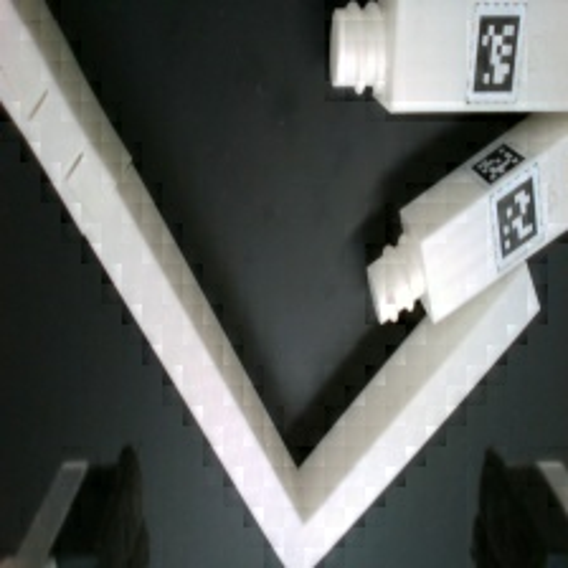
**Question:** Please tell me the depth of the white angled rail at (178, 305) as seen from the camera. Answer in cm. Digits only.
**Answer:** 19.9

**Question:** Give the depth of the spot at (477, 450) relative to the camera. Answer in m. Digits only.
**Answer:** 0.281

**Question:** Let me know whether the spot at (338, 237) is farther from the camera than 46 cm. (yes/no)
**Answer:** No

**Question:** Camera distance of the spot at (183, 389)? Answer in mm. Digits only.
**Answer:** 209

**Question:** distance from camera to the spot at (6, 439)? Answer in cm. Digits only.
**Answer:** 23.8

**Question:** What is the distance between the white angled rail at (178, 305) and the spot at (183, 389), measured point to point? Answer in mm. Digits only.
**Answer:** 27

